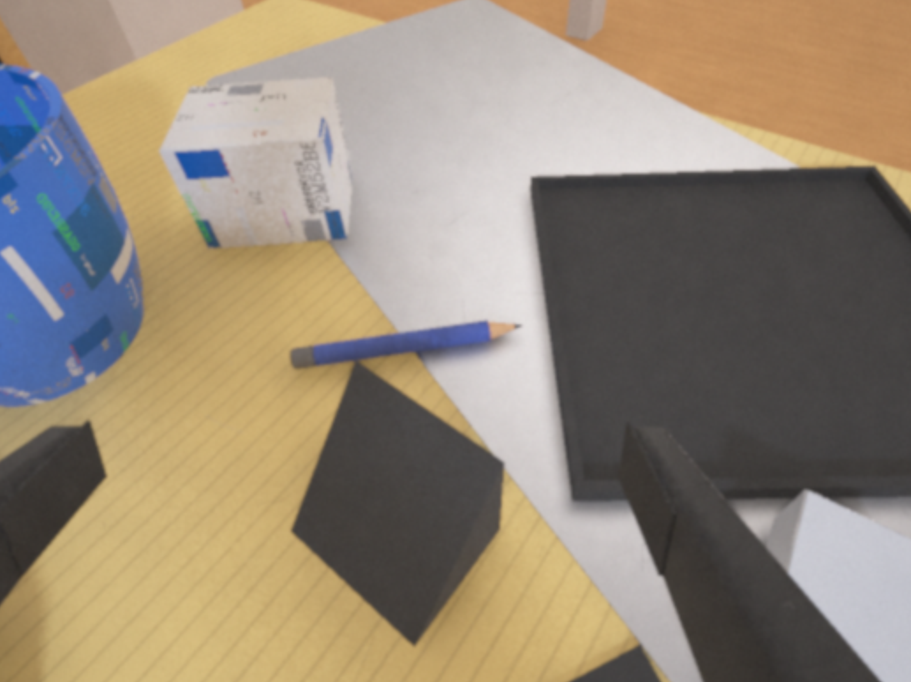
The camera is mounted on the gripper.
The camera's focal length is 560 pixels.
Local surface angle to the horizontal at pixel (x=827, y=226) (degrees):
0
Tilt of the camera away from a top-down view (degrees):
38
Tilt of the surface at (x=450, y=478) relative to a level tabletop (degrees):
49
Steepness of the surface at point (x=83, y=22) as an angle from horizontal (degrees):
90
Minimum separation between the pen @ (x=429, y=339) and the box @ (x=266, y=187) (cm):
8.2
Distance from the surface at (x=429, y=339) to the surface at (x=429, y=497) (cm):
9.5
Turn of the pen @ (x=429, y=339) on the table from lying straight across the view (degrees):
9
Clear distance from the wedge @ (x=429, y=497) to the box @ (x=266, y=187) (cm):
13.4
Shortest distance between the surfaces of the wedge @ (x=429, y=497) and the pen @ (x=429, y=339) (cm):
4.1
